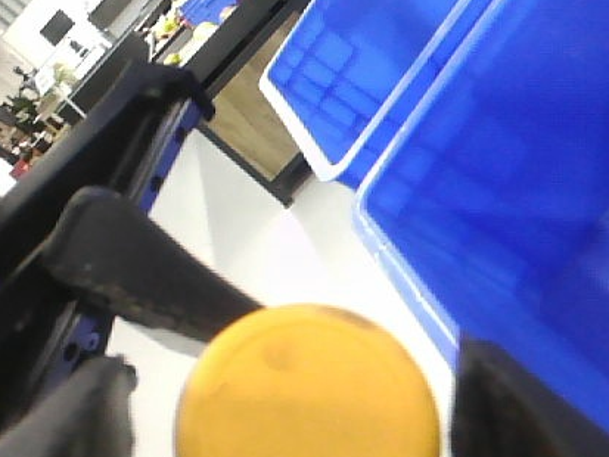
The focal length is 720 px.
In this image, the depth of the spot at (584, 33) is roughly 47.0cm.
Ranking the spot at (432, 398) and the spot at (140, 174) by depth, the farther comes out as the spot at (140, 174).
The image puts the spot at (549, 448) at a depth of 8.3cm.
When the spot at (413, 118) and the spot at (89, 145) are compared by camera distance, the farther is the spot at (413, 118).
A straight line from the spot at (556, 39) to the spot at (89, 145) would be 37.7cm long.
